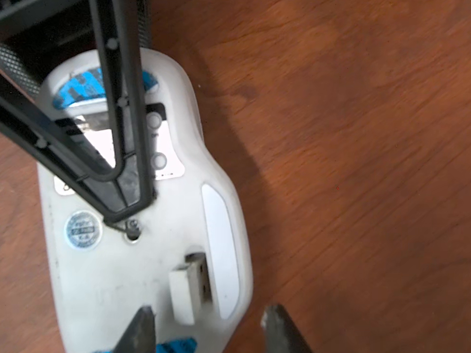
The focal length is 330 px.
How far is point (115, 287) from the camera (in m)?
0.101
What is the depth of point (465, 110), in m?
0.155
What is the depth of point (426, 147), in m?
0.150
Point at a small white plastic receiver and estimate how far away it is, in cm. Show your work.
Position in the image: (183, 270)
Opposite edges: (46, 242), (240, 208)
Size in pixels = sqrt((240 - 46)^2 + (242 - 208)^2) = 197 px
Real size ≈ 6.2 cm
Distance from the camera = focal length * real size / size in pixels = 330 * 6.2 / 197 = 10.4 cm
